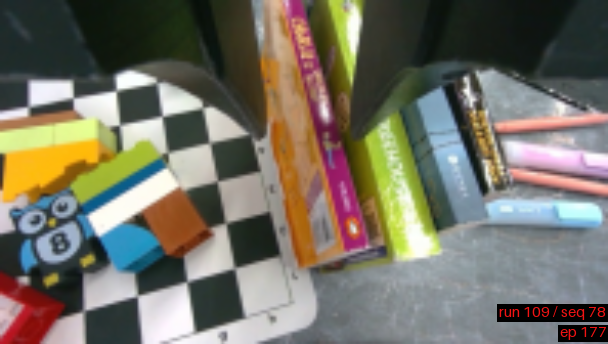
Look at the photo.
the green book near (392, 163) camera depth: 0.15 metres
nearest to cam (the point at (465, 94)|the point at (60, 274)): the point at (465, 94)
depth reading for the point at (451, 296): 0.25 metres
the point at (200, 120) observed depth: 0.29 metres
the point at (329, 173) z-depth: 0.15 metres
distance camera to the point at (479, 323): 0.25 metres
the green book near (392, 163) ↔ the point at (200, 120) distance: 0.20 metres
